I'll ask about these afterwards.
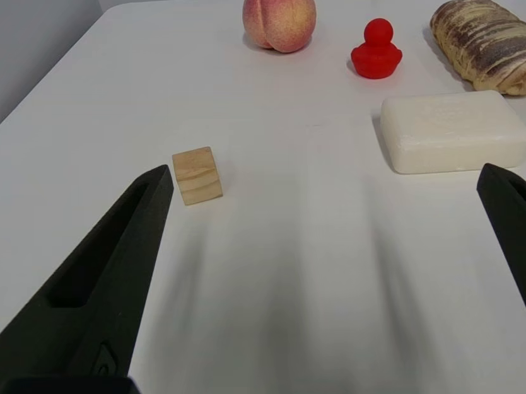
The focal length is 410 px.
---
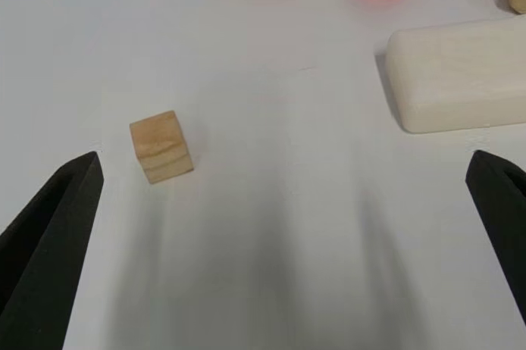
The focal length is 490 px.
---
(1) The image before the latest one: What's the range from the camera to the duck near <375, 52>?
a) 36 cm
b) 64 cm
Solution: a)
